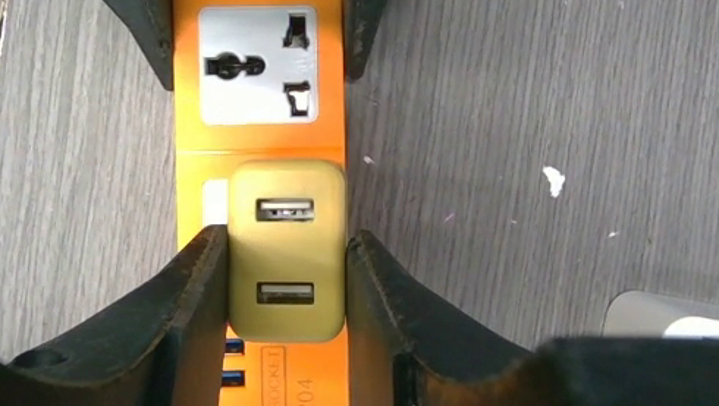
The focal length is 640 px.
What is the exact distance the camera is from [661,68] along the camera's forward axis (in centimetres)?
22.1

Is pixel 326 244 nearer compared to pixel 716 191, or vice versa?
pixel 326 244

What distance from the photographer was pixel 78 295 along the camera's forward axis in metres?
0.21

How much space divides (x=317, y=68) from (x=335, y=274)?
0.07 m

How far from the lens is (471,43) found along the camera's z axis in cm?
21.3

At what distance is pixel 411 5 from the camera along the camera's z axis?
21.0 centimetres

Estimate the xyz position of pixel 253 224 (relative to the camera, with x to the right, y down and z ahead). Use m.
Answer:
(-0.023, 0.005, 0.136)

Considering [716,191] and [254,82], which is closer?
[254,82]

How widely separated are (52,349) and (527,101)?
17.7cm

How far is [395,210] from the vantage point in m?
0.21

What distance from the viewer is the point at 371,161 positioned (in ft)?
0.70

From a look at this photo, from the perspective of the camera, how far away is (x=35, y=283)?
205mm

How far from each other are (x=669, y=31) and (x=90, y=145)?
0.650ft

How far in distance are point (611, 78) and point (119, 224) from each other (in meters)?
0.17

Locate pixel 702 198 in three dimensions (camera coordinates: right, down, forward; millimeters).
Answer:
(115, -2, 226)

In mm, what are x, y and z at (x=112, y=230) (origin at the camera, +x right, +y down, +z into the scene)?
(-83, 9, 206)

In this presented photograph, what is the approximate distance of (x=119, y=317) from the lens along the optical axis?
0.290 ft

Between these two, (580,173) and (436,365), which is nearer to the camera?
(436,365)

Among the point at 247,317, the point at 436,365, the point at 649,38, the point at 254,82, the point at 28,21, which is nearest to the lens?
the point at 436,365

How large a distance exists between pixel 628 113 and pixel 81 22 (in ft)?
0.61

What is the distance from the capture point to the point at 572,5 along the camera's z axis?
21.6 cm

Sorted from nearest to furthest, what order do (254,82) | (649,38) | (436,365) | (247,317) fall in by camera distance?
(436,365) → (247,317) → (254,82) → (649,38)
